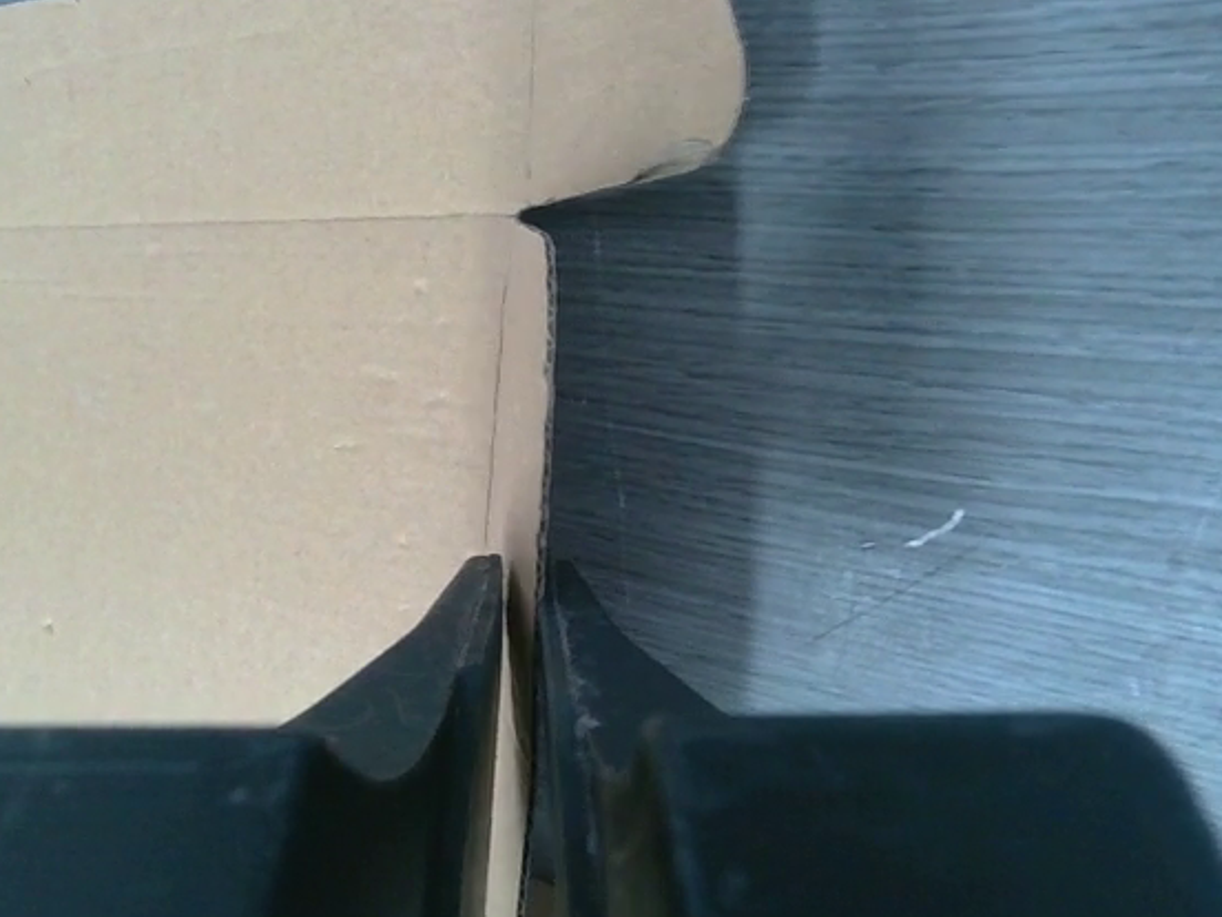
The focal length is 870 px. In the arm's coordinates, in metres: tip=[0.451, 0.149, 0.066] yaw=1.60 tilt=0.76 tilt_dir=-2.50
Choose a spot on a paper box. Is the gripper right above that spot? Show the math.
Paper box: at (191, 331)
Spot straight below the gripper: (626, 489)
Error right in the picture: about -0.119 m
Error up in the picture: about 0.028 m
Picture right, in the arm's axes = (cos(yaw), sin(yaw)) = (cos(1.60), sin(1.60)) = (-0.029, 1.000)
Picture up, in the arm's axes = (-sin(yaw), cos(yaw)) = (-1.000, -0.029)
Move = error right * picture right + error up * picture up = -0.119 * (-0.029, 1.000) + 0.028 * (-1.000, -0.029) = (-0.025, -0.120) m
Target = tip + move = (0.451, 0.149) + (-0.025, -0.120) = (0.426, 0.029) m
Distance to move = sqrt((-0.025)^2 + (-0.120)^2) = 0.123 m
Lined up (within 0.02 m)? 0.123 >= 0.02, so no
